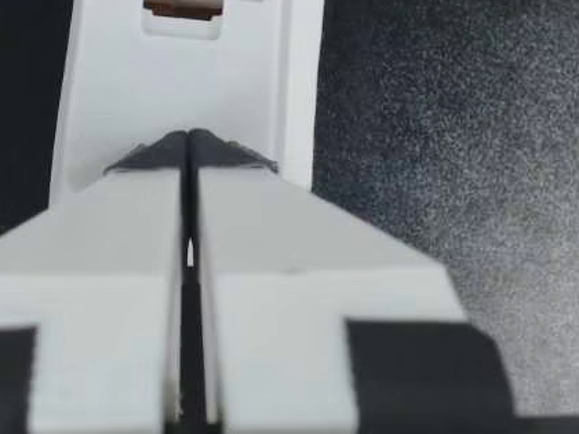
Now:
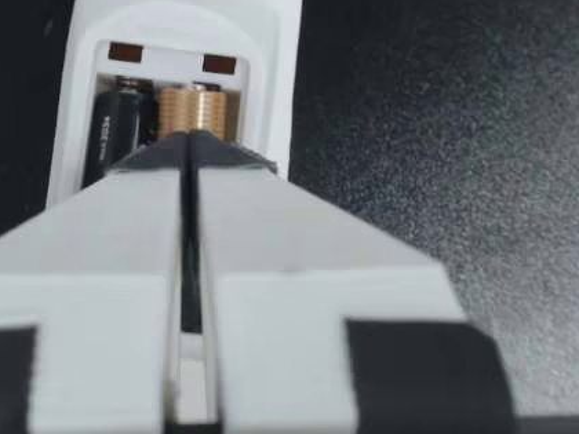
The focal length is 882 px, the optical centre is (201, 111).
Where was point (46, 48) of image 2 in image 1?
out of view
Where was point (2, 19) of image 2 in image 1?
out of view
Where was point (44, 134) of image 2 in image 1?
out of view
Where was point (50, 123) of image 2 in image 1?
out of view
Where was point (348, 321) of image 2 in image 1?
on the gripper
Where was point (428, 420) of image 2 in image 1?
on the gripper
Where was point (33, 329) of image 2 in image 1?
on the gripper
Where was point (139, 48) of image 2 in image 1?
out of view
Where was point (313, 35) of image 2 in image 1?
out of view
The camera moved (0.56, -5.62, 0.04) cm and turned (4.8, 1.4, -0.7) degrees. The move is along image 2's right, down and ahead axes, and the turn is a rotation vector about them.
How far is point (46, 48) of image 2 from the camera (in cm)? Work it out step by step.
Match in image 1: out of view, so can't triangulate
Estimated depth ≈ 21.2 cm
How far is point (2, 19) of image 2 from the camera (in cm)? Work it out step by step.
Match in image 1: out of view, so can't triangulate
Estimated depth ≈ 21.2 cm
